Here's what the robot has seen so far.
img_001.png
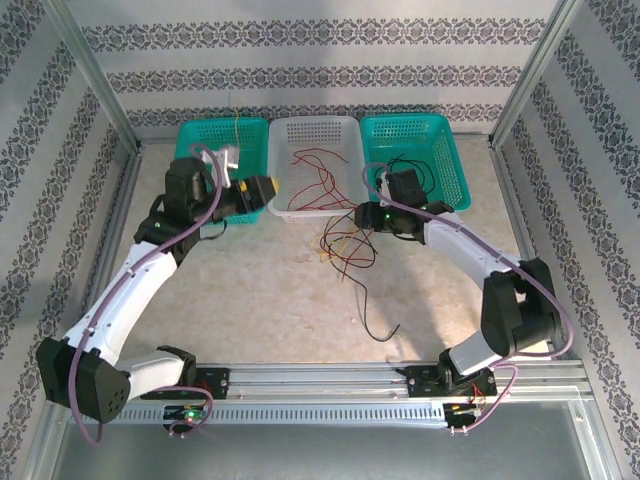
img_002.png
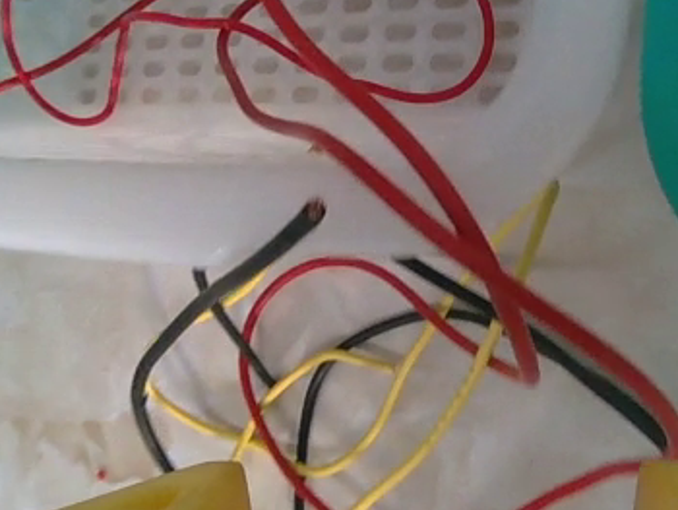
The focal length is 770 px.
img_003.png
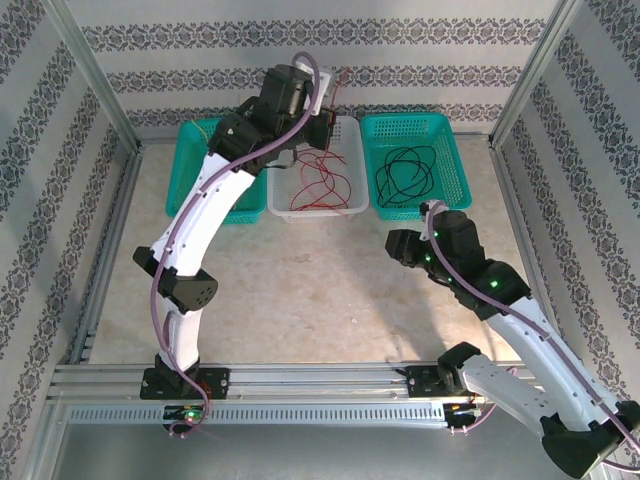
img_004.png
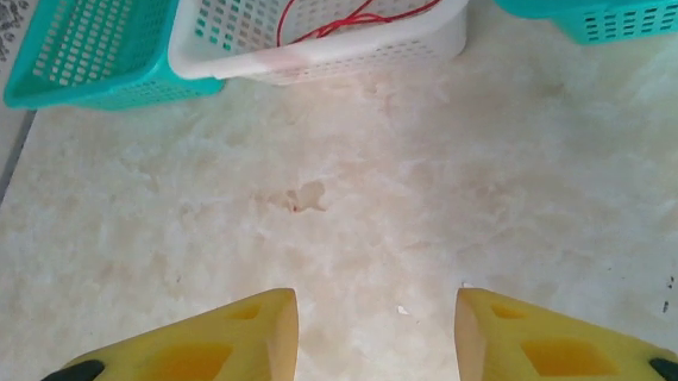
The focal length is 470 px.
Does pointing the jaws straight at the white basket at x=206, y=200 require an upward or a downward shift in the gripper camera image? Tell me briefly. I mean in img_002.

The answer is up.

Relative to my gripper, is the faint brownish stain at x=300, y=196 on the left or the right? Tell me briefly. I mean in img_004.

For the faint brownish stain at x=300, y=196, it's left.

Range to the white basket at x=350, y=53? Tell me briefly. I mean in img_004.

About 0.303 m.

